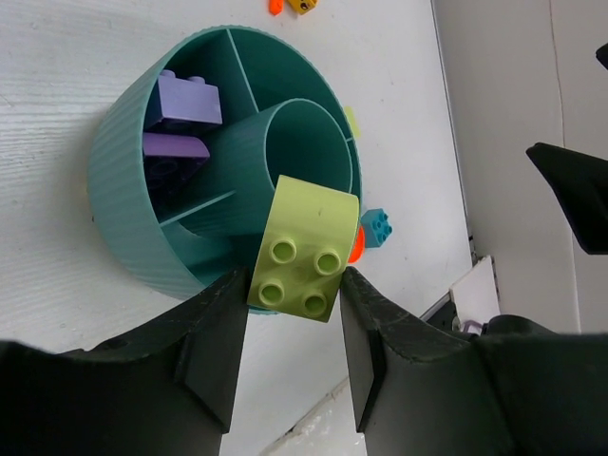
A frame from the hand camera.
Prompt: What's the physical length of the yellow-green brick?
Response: Somewhere around 1.9 inches.

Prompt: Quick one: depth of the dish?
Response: Estimated at 6.1 inches.

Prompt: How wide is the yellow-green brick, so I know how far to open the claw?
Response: Something like 1.2 inches.

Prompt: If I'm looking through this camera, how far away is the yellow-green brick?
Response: About 5.3 inches from the camera.

